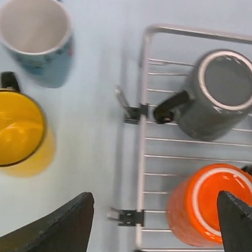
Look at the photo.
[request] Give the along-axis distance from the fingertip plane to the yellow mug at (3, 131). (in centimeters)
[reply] 18.7
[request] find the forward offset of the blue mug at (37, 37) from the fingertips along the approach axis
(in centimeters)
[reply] 29.3
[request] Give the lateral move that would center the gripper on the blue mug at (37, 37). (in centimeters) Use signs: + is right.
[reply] -16.1
